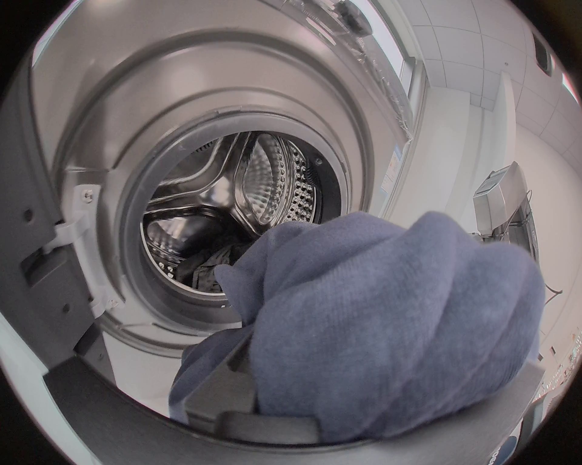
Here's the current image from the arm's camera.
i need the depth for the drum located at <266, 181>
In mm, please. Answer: 481
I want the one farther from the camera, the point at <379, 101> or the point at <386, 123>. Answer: point at <386, 123>
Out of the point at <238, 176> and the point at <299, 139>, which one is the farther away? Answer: point at <238, 176>
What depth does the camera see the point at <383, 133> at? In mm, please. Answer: 218
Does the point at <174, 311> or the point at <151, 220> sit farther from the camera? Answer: point at <151, 220>
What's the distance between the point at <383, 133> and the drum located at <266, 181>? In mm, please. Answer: 351
